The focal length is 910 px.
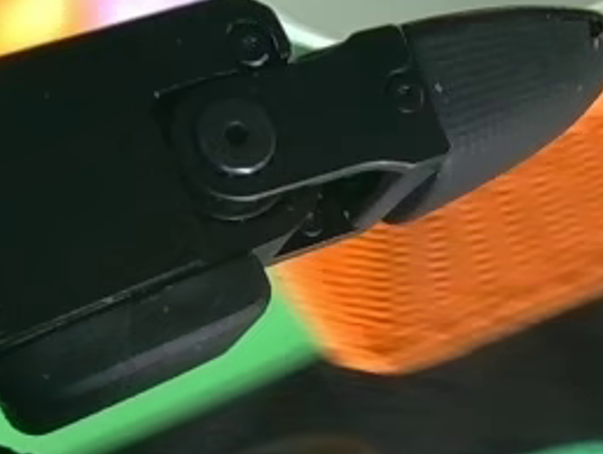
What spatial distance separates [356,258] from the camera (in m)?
0.418

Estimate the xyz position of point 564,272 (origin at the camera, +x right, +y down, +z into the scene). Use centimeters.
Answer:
(13.4, 2.3, 45.3)

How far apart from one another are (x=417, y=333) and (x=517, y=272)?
0.060m

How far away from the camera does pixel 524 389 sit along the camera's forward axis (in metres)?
0.824

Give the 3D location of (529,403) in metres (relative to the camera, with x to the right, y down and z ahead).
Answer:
(0.211, 0.163, 0.818)

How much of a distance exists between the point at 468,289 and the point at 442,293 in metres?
0.014

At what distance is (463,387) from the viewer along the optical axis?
2.753ft

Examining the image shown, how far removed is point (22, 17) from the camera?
32.4 cm

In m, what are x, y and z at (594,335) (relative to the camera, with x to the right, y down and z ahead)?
(0.277, 0.101, 0.829)

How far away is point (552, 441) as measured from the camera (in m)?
0.796

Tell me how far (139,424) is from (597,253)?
19.17 inches

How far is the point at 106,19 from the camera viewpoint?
33.4cm

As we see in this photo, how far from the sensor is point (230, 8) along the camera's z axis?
9.0 centimetres

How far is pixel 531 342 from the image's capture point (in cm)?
84.2

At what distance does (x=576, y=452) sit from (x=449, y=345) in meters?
0.398

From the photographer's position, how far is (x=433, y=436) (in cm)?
82.5
